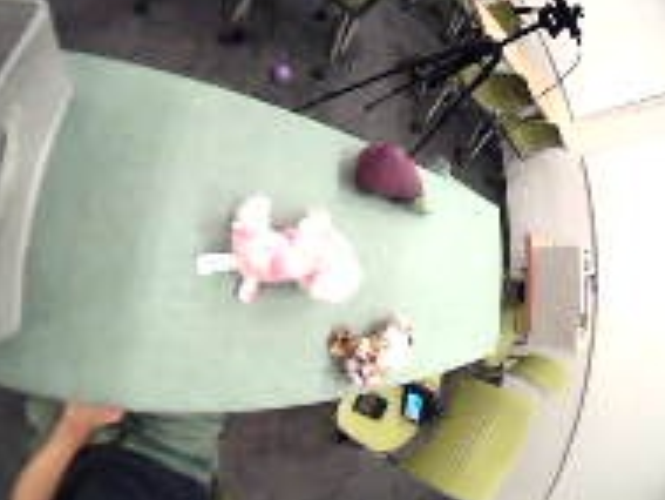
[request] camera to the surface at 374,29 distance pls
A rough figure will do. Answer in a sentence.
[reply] Along the camera's viewing axis, the surface at 374,29 is 63 inches out.
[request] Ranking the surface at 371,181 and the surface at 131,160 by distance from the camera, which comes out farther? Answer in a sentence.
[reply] In this photo, of the surface at 371,181 and the surface at 131,160, the more distant one is the surface at 371,181.
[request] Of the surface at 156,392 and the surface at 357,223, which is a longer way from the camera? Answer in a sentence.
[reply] Between the surface at 156,392 and the surface at 357,223, the object deeper in the scene is the surface at 357,223.
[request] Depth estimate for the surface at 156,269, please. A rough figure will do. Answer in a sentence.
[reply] Seen from the camera, the surface at 156,269 lies at a depth of 11 inches.
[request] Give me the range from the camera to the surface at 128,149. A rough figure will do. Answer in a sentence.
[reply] The surface at 128,149 appears at a camera distance of 10 inches.
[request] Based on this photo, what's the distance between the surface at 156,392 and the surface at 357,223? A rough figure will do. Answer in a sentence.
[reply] From the surface at 156,392 to the surface at 357,223 it is 15 inches.
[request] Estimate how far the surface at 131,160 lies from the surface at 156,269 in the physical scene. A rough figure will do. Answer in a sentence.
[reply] The estimated distance from the surface at 131,160 to the surface at 156,269 is 6 inches.
